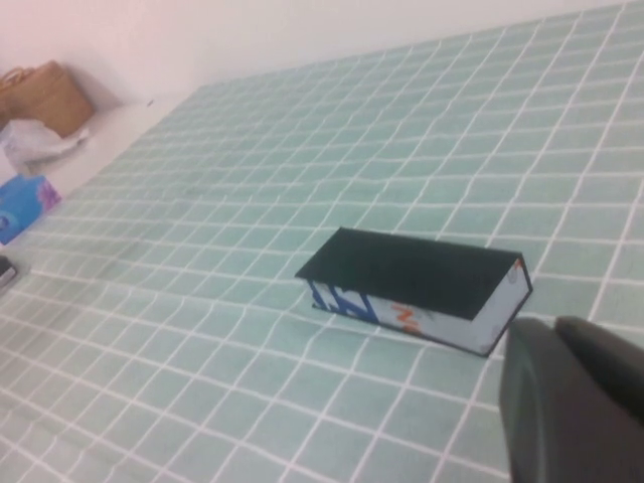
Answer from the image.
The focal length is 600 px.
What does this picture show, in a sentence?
It shows a black-topped box lying on a pale green surface with white grid lines, with part of a dark gripper at the lower right.
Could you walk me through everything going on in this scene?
A long box with a black top and white sides printed in blue and orange lies on a pale green surface crossed by a grid of white lines. Part of a dark gripper shows at the lower right. Toward the left edge there are a few other things, including a brown boxy item, something whitish and crumpled, and a blue item.
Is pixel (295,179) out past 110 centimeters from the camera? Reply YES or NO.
NO
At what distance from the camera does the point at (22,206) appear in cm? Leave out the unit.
102.0
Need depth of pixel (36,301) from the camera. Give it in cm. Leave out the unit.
76.8
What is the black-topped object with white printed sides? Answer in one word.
Box
